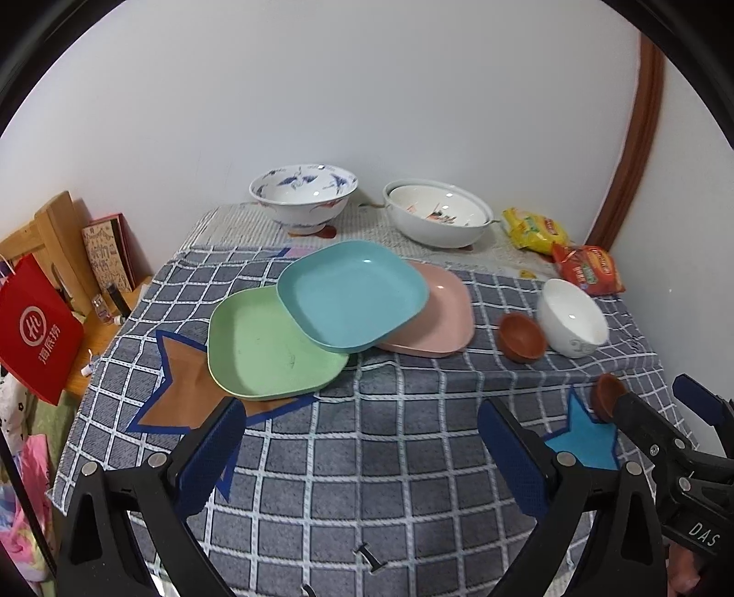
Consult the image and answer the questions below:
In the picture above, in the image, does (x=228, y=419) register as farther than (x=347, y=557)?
No

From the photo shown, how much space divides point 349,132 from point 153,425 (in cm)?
54.1

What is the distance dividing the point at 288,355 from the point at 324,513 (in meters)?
0.163

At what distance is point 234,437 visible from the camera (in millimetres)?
91

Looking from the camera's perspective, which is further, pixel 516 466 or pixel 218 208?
pixel 218 208

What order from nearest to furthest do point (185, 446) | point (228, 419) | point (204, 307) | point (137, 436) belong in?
point (185, 446), point (228, 419), point (137, 436), point (204, 307)

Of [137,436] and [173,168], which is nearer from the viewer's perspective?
[137,436]

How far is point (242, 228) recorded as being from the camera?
45.3 centimetres

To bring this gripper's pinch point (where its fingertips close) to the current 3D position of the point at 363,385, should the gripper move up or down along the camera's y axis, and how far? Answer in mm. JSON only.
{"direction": "down", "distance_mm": 28}

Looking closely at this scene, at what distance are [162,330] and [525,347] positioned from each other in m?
0.437

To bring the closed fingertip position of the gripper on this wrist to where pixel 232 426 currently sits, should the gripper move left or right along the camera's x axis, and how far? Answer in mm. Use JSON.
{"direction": "left", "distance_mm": 47}

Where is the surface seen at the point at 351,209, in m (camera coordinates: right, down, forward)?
(-0.021, -0.215, 0.524)

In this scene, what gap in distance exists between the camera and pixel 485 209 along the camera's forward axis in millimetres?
453

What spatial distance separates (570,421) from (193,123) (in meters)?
0.782

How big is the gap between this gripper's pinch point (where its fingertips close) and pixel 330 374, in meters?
0.135

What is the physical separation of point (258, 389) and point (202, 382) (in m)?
0.061

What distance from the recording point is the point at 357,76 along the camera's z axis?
0.362m

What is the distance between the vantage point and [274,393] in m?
0.238

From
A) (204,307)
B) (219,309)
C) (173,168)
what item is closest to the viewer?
(219,309)

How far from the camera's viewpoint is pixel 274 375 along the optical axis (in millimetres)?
271

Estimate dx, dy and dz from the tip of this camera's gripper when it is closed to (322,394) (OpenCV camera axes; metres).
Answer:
(-0.037, 0.037, 0.131)

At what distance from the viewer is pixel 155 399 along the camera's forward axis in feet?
0.726

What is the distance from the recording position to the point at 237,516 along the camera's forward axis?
175 mm

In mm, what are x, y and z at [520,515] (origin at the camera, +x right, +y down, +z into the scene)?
(148, 182, 185)

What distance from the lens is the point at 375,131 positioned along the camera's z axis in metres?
0.443

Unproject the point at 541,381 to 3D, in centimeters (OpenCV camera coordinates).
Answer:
(20.8, 7.2, 27.4)

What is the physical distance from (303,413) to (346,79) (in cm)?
52.5
